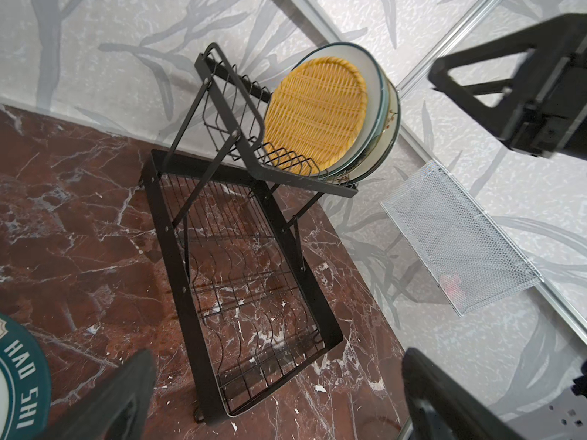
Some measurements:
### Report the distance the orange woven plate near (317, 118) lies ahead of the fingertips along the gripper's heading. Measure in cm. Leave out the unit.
36.2

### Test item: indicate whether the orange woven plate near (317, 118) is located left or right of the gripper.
right

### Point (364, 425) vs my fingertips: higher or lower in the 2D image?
lower

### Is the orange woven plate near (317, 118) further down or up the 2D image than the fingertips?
up

